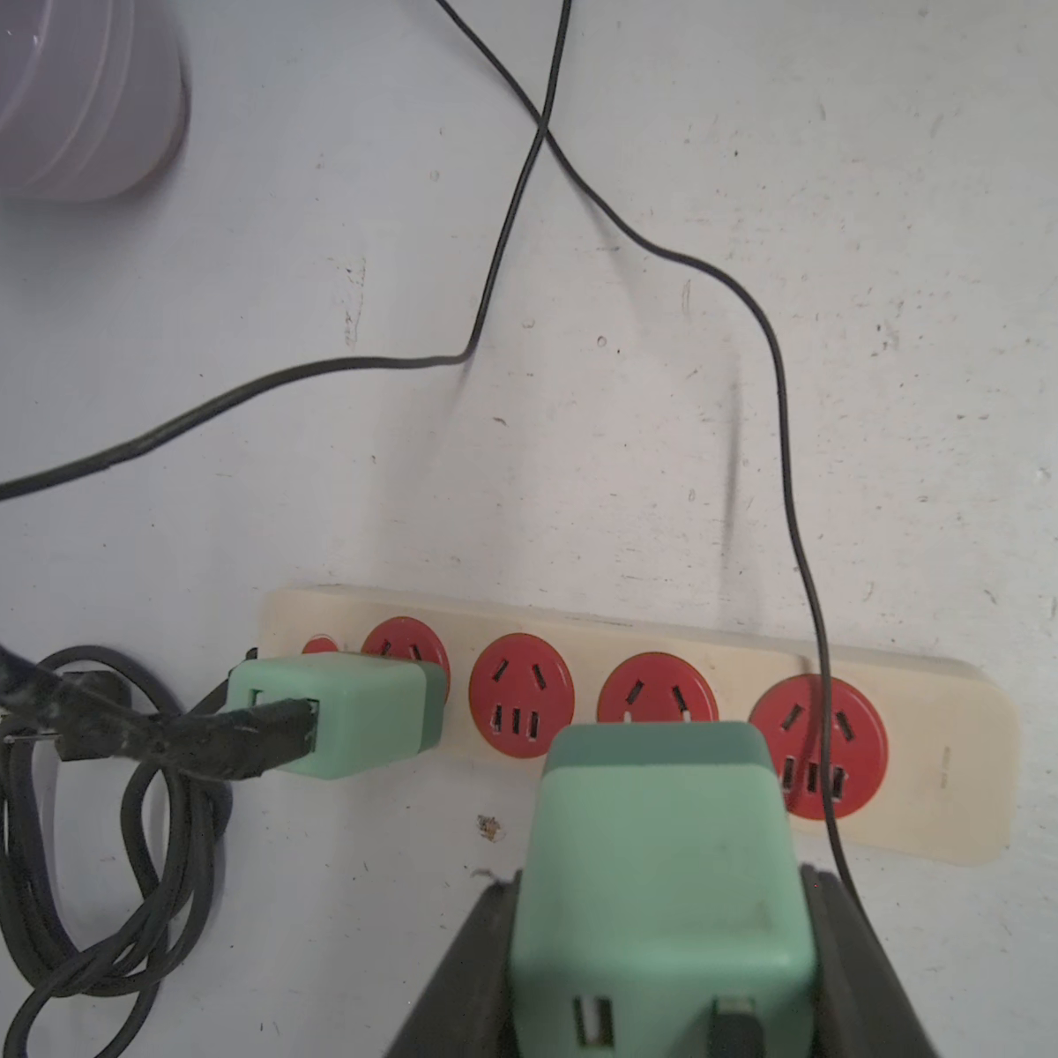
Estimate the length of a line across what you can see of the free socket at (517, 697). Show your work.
True size ≈ 3.6 cm
Edge pixels: (484, 738), (556, 651)
Size in pixels = sqrt((556 - 484)^2 + (738 - 651)^2) = 113 px
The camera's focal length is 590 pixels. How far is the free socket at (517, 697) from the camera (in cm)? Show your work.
Distance = focal length * true size / size in pixels = 590 * 3.6 / 113 = 18.8 cm
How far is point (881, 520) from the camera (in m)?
0.178
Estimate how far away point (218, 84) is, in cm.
26.4
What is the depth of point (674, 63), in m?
0.196
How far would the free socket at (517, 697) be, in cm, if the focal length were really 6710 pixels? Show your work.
Distance = focal length * true size / size in pixels = 6710 * 3.6 / 113 = 213.8 cm
